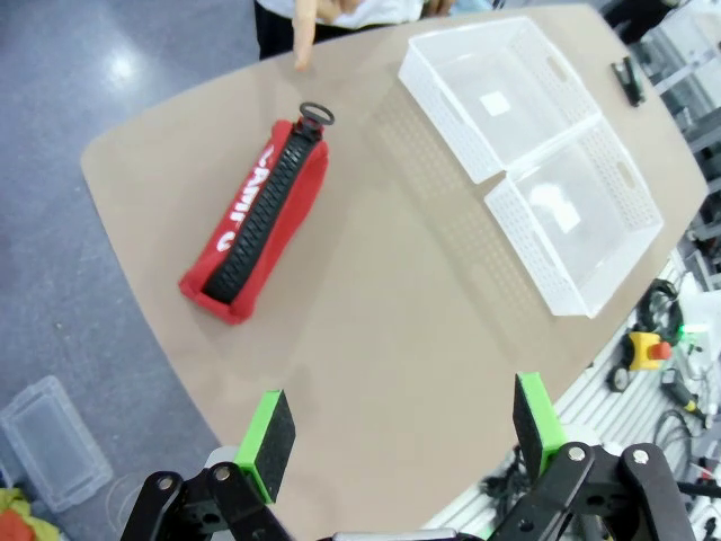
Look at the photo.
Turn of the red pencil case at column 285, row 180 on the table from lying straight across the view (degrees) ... 64
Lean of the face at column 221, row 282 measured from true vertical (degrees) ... 49
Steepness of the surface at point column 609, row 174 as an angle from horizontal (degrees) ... 82
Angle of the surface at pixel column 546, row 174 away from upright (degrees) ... 89
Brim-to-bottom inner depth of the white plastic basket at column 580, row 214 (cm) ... 7.1
